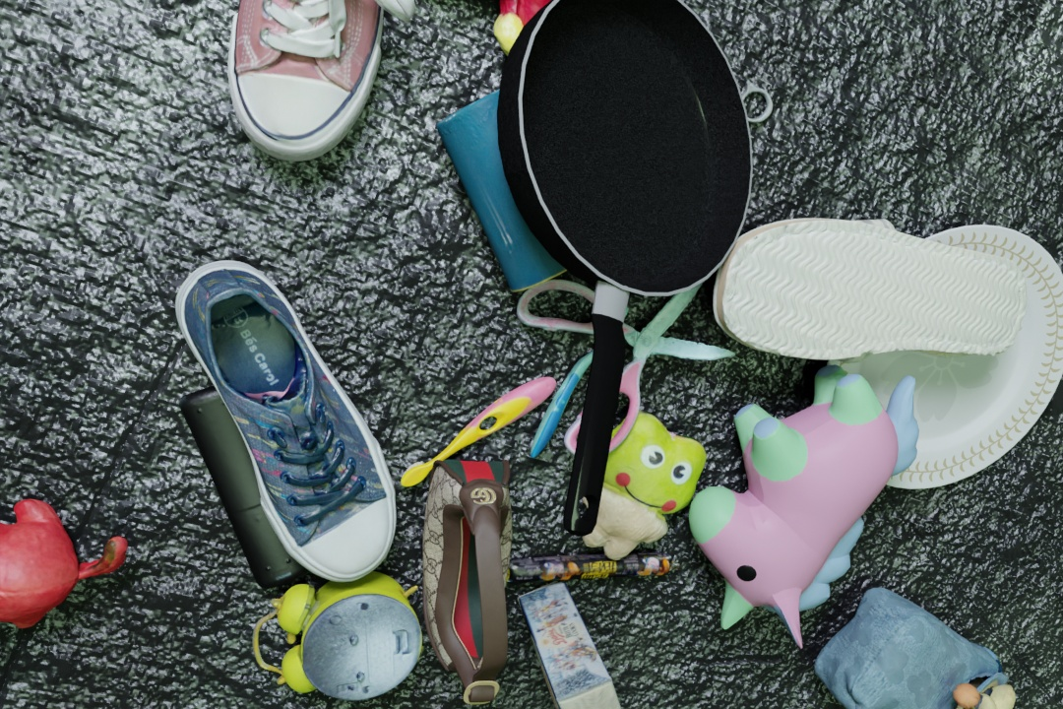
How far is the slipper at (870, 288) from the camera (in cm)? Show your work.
Edges: (714, 290), (1026, 288)
Real size across the view ≈ 23.9 cm
Size in the image = √((1026 - 714)² + (290 - 288)²) = 312 px
Focal length ≈ 900 px
Depth = focal length × real size / size in the image = 900 × 23.9 / 312 = 68.9 cm
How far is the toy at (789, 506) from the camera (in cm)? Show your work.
Edges: (867, 383), (721, 627)
Real size across the view ≈ 22.6 cm
Size in the image = √((867 - 721)² + (627 - 383)²) = 284 px
Depth = focal length × real size / size in the image = 900 × 22.6 / 284 = 71.6 cm
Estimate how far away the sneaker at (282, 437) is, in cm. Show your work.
Edges: (221, 261), (363, 577)
Real size across the view ≈ 22.6 cm
Size in the image = √((363 - 221)² + (577 - 261)²) = 346 px
Depth = focal length × real size / size in the image = 900 × 22.6 / 346 = 58.8 cm
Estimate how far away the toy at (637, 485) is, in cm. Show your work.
Edges: (681, 435), (609, 557)
Real size across the view ≈ 11.1 cm
Size in the image = √((681 - 609)² + (557 - 435)²) = 142 px
Depth = focal length × real size / size in the image = 900 × 11.1 / 142 = 70.4 cm
